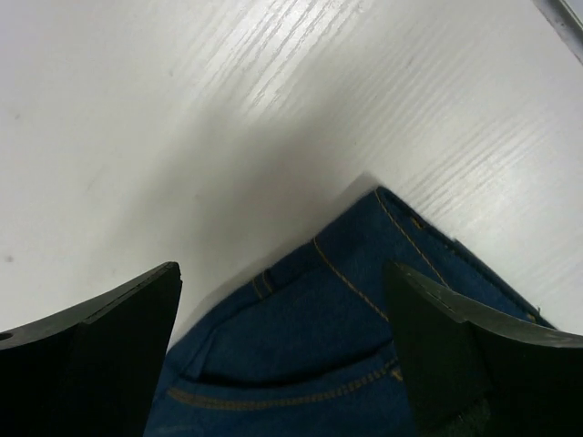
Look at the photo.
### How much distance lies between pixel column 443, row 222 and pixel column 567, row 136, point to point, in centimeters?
approximately 6.6 cm

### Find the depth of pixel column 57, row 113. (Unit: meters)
approximately 0.169 m

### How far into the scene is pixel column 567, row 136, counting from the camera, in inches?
approximately 6.4 in

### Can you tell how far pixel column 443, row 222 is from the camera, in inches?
approximately 7.1 in

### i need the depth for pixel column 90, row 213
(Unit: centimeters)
approximately 18.9 cm

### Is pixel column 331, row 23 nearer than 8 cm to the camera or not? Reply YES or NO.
NO

